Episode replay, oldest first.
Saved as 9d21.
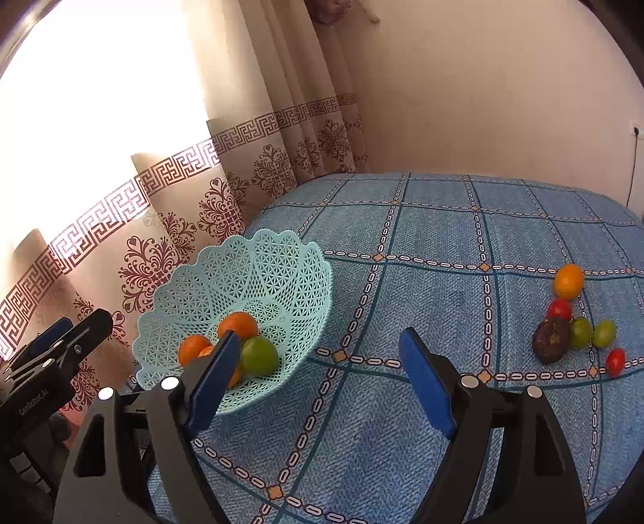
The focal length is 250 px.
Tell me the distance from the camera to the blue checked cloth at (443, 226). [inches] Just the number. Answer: 11.7
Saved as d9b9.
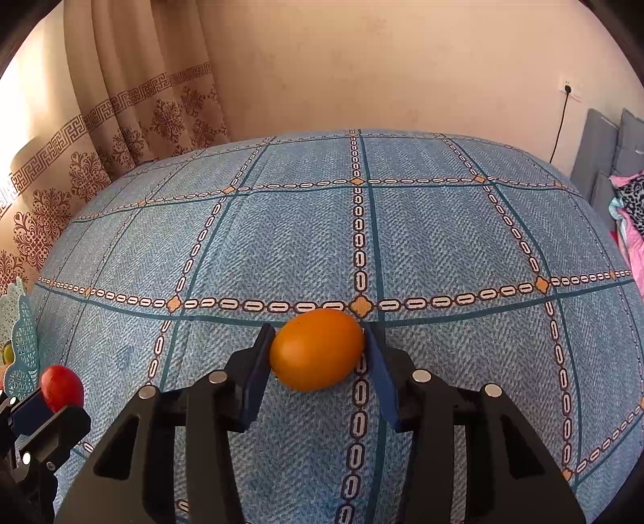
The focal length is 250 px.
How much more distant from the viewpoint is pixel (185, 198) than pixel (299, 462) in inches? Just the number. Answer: 5.8
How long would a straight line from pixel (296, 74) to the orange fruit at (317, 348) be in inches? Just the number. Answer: 37.0
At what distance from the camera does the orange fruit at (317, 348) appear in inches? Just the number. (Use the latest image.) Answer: 3.7
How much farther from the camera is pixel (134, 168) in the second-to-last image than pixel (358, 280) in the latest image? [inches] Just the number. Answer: 4.1
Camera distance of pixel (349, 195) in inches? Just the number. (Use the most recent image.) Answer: 7.9
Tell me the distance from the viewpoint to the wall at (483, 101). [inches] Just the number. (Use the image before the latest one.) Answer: 26.0
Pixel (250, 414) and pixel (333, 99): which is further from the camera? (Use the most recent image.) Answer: pixel (333, 99)
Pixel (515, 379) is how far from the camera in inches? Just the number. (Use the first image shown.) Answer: 5.3
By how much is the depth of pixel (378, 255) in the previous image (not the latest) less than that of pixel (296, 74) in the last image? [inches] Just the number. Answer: 16.1
